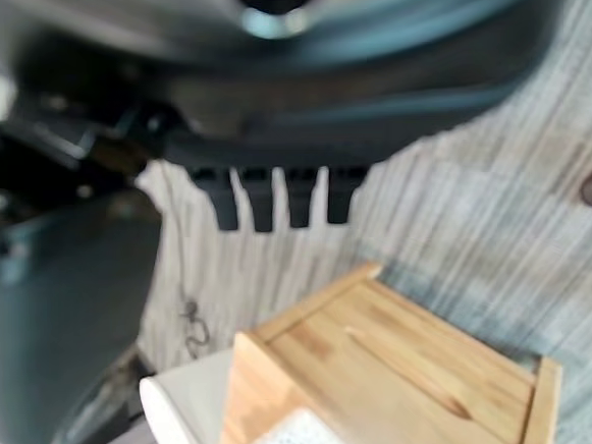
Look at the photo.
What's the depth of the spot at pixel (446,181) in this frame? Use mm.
About 594 millimetres.
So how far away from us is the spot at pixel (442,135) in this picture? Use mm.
About 578 millimetres.
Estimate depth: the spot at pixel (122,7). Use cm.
About 4 centimetres.
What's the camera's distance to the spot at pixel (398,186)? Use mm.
About 660 millimetres.
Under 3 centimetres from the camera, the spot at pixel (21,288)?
Nope.
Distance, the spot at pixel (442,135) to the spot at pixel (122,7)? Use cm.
About 63 centimetres.
